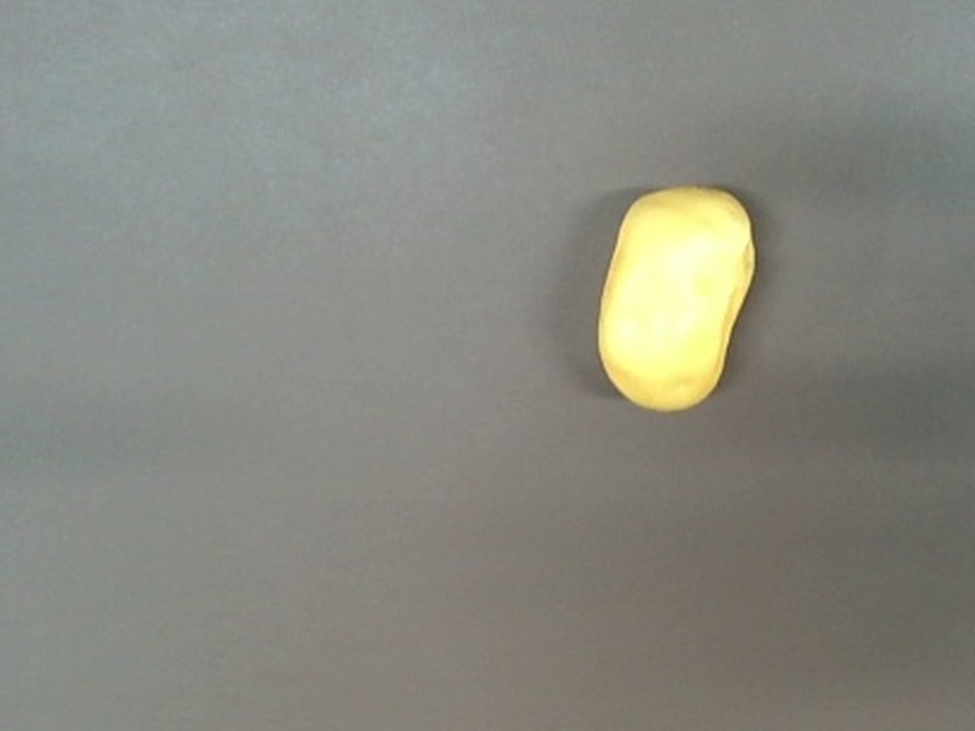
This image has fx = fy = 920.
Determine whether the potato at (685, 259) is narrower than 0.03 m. no
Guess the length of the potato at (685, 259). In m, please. 0.086
